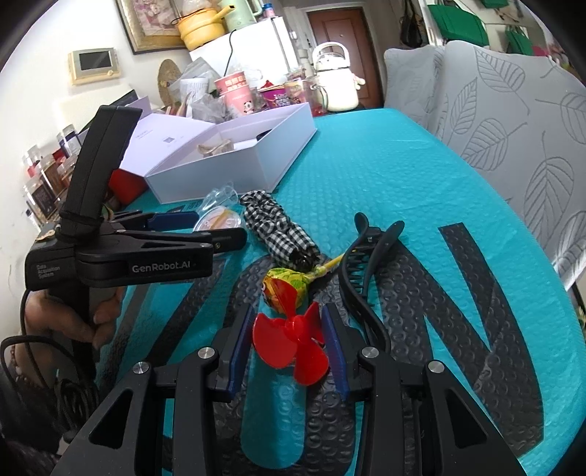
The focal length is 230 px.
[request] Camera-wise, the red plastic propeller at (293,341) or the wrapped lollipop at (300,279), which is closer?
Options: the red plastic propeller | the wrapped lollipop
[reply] the red plastic propeller
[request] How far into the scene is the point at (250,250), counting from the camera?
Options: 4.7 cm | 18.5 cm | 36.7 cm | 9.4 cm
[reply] 18.5 cm
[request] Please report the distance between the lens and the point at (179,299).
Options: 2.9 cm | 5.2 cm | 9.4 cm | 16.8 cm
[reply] 16.8 cm
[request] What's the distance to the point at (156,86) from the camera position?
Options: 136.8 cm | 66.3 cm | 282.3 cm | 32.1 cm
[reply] 66.3 cm
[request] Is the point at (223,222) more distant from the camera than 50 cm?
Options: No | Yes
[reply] No
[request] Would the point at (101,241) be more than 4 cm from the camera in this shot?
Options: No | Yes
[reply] Yes
